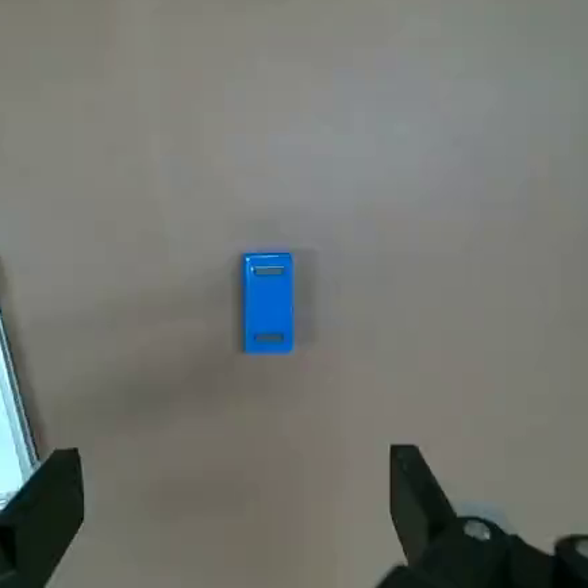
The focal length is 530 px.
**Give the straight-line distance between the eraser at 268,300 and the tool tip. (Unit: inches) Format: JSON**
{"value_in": 15.9}

